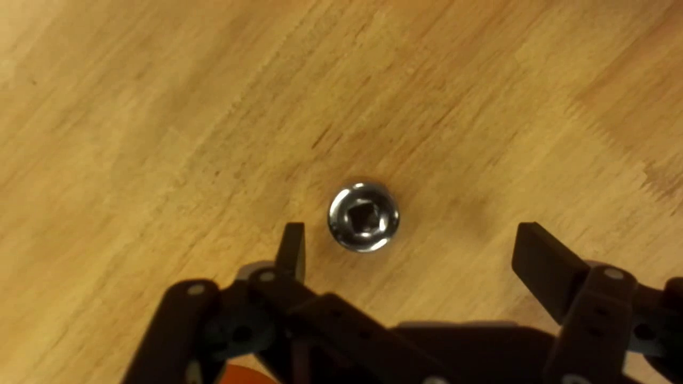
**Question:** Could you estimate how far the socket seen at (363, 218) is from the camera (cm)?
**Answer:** 16.7

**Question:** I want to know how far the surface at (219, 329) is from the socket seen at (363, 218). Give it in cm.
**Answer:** 7.8

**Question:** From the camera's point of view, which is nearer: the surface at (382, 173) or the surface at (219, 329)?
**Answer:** surface at (219, 329)

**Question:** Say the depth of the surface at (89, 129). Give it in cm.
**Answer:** 16.8

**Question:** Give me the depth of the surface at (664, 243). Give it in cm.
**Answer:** 16.9

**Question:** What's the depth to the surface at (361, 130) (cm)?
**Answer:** 16.6

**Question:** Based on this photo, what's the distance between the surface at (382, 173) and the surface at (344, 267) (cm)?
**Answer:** 4.5

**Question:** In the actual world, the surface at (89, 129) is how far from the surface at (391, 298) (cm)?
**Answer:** 15.0

